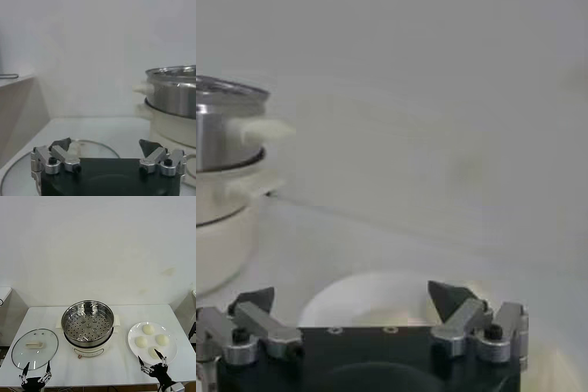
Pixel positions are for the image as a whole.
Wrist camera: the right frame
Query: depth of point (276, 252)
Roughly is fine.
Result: about 0.54 m
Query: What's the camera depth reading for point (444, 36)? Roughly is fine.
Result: about 0.64 m
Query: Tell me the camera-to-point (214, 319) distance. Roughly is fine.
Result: about 0.16 m
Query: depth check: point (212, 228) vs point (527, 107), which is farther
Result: point (527, 107)
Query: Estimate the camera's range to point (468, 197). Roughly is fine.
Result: about 0.68 m
